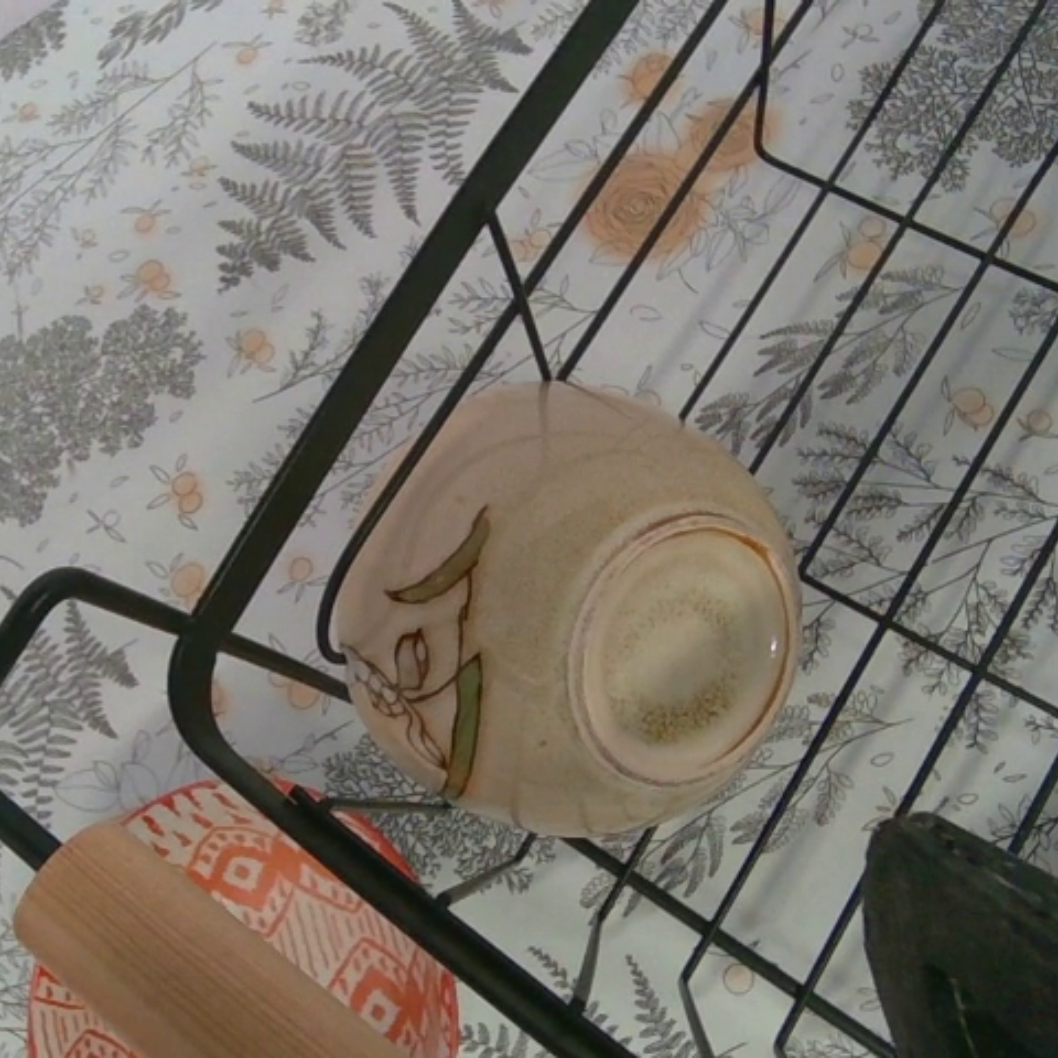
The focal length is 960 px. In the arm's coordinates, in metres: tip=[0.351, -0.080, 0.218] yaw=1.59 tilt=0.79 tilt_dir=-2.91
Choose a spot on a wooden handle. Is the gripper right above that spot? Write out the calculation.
Wooden handle: pixel (179, 975)
Spot straight below the gripper: (563, 856)
Offset right in the picture ≈ -0.028 m
Offset up in the picture ≈ -0.011 m
Picture right, in the arm's axes = (cos(yaw), sin(yaw)) = (cos(1.59), sin(1.59)) = (-0.019, 1.000)
Picture up, in the arm's axes = (-sin(yaw), cos(yaw)) = (-1.000, -0.019)
Move = offset right · picture right + offset up · picture up = -0.028 · (-0.019, 1.000) + (-0.011) · (-1.000, -0.019) = (0.012, -0.028) m
New position = tip + move = (0.351, -0.080) + (0.012, -0.028) = (0.363, -0.108) m
Distance to move = √(0.012² + (-0.028)²) = 0.030 m
Lined up (within 0.02 m)? 0.030 ≥ 0.02, so no
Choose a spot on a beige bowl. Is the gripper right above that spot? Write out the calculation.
Beige bowl: pixel (567, 611)
Spot straight below the gripper: (563, 856)
Offset right in the picture ≈ 0.012 m
Offset up in the picture ≈ 0.047 m
Picture right, in the arm's axes = (cos(yaw), sin(yaw)) = (cos(1.59), sin(1.59)) = (-0.019, 1.000)
Picture up, in the arm's axes = (-sin(yaw), cos(yaw)) = (-1.000, -0.019)
Move = offset right · picture right + offset up · picture up = 0.012 · (-0.019, 1.000) + 0.047 · (-1.000, -0.019) = (-0.047, 0.011) m
New position = tip + move = (0.351, -0.080) + (-0.047, 0.011) = (0.304, -0.069) m
Distance to move = √((-0.047)² + 0.011²) = 0.048 m
Lined up (within 0.02 m)? 0.048 ≥ 0.02, so no
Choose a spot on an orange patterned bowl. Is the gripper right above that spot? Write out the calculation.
Orange patterned bowl: pixel (199, 825)
Spot straight below the gripper: (563, 856)
Offset right in the picture ≈ -0.103 m
Offset up in the picture ≈ 0.009 m
Picture right, in the arm's axes = (cos(yaw), sin(yaw)) = (cos(1.59), sin(1.59)) = (-0.019, 1.000)
Picture up, in the arm's axes = (-sin(yaw), cos(yaw)) = (-1.000, -0.019)
Move = offset right · picture right + offset up · picture up = -0.103 · (-0.019, 1.000) + 0.009 · (-1.000, -0.019) = (-0.007, -0.103) m
New position = tip + move = (0.351, -0.080) + (-0.007, -0.103) = (0.344, -0.183) m
Distance to move = √((-0.007)² + (-0.103)²) = 0.103 m
Lined up (within 0.02 m)? 0.103 ≥ 0.02, so no
